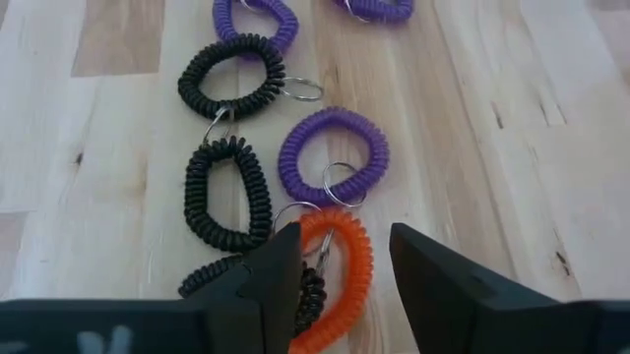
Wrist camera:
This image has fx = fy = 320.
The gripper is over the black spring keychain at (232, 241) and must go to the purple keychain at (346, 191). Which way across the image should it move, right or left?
right
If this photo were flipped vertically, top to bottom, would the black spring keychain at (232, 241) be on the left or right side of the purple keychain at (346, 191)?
left
